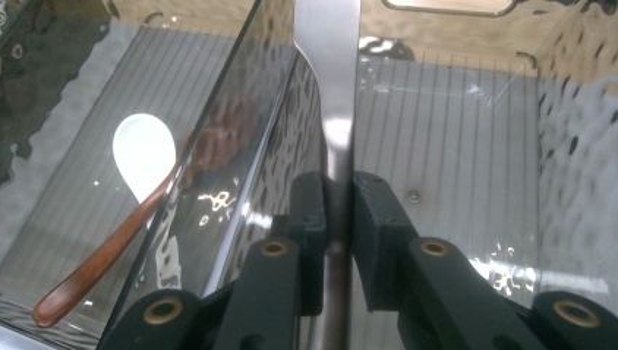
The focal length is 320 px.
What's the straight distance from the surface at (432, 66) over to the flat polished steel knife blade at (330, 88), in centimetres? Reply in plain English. Somewhere around 18.7 cm.
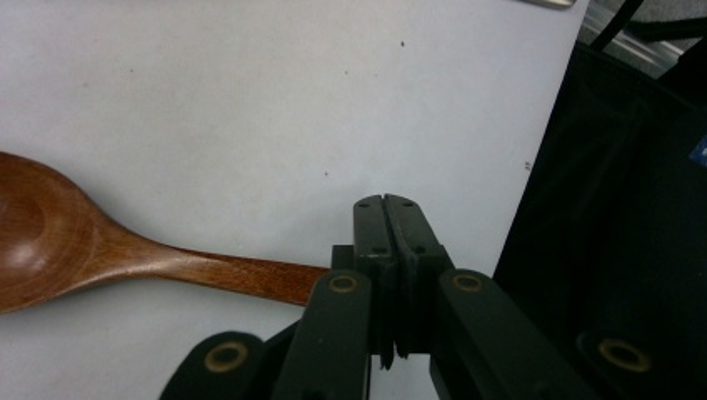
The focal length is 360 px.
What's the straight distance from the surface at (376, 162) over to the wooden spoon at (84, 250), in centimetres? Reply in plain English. Somewhere around 8.5 cm.
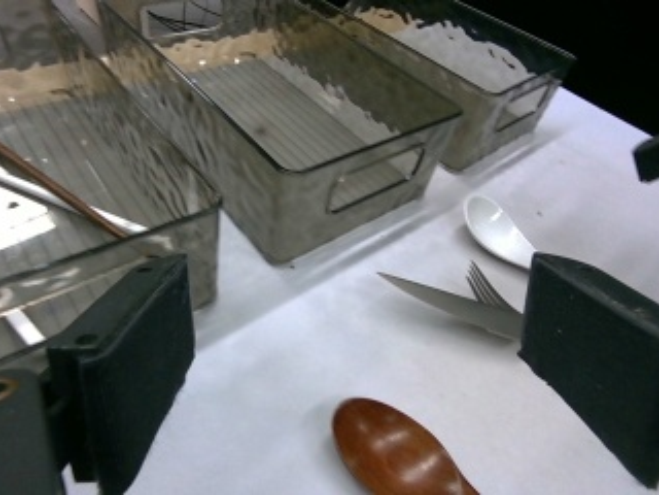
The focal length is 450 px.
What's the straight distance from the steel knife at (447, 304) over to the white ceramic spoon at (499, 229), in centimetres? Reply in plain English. Somewhere around 10.8 cm.
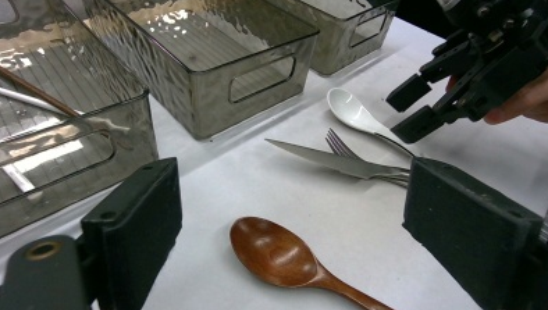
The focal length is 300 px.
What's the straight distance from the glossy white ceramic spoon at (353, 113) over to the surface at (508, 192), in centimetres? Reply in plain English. Somewhere around 16.8 cm.
